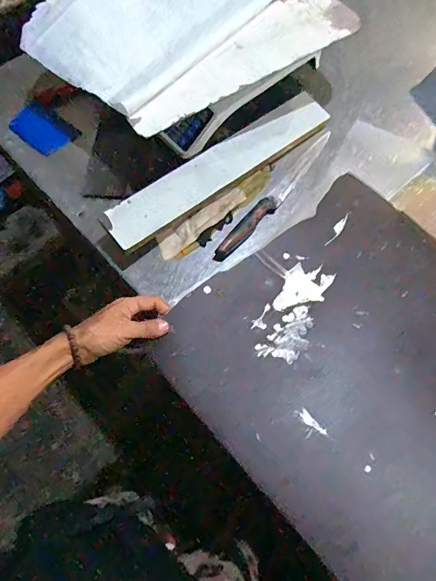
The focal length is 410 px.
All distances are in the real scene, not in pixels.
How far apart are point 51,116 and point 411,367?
0.661 m

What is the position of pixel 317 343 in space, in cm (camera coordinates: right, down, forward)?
(12.8, 6.9, 52.9)

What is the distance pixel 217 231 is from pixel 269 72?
25.1 centimetres

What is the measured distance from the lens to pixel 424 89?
2.565 ft

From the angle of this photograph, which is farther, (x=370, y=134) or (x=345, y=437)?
(x=370, y=134)

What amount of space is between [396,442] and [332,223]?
0.975ft

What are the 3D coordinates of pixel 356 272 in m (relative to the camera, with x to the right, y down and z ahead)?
(0.189, -0.024, 0.562)

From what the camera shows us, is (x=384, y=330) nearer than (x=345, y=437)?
No

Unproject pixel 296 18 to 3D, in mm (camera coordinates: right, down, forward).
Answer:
(126, -437, 659)

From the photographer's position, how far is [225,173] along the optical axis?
0.661 meters

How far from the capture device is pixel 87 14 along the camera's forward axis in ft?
2.097

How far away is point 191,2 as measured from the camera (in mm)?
652

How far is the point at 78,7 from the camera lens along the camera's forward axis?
25.26 inches

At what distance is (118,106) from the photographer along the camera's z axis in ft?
1.946

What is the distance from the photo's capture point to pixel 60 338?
47.1cm

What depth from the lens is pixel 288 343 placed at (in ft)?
1.732

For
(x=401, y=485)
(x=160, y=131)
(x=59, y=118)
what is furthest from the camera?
(x=59, y=118)

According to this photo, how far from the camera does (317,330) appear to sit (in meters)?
0.534

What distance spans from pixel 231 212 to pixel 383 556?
48.9 cm

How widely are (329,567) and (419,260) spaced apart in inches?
15.77

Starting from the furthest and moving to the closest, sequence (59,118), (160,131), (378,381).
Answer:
1. (59,118)
2. (160,131)
3. (378,381)

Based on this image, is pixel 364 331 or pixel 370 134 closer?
pixel 364 331

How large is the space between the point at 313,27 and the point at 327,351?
513 mm
